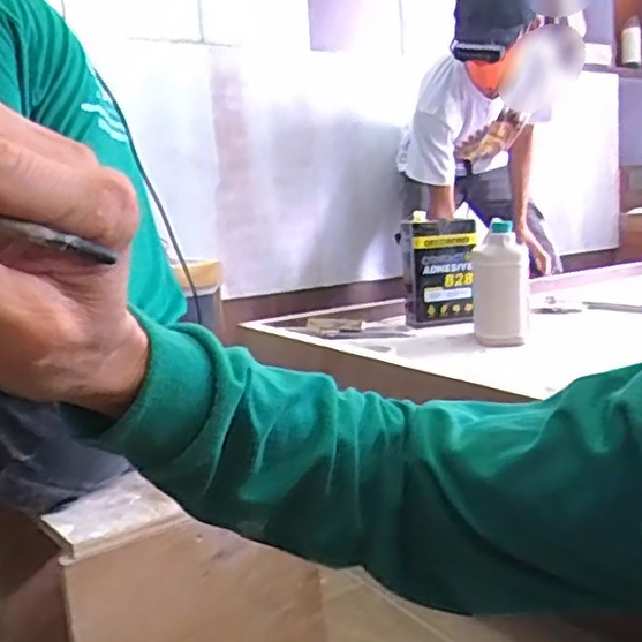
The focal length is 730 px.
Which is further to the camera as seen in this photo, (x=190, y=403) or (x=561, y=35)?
(x=561, y=35)

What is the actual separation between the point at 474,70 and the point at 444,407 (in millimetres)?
1440

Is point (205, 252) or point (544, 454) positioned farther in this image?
point (205, 252)

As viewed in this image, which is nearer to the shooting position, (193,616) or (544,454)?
(544,454)

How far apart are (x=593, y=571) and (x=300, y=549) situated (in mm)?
151

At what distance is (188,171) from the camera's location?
2.080 metres

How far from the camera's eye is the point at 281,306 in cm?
218.6

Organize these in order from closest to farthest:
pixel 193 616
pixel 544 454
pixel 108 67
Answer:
pixel 544 454 < pixel 193 616 < pixel 108 67

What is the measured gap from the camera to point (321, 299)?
7.403 ft

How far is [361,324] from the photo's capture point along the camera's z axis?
1.649 meters

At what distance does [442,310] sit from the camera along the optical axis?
1706 millimetres

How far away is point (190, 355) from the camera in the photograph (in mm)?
308

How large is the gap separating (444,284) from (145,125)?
3.115ft

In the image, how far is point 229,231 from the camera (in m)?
2.097

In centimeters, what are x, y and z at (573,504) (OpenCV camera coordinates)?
(11.7, 8.5, 33.6)

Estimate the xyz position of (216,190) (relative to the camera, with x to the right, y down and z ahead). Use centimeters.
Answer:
(-28.8, -35.8, 202.9)

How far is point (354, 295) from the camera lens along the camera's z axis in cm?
232.0

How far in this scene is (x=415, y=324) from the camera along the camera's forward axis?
5.661ft

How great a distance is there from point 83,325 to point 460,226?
1.531 metres

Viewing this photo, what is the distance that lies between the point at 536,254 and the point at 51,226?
6.777 ft

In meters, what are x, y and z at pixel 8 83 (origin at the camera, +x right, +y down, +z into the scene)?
(-0.336, -0.256, 0.801)

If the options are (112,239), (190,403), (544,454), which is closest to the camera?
(112,239)

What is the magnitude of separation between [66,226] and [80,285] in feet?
0.067
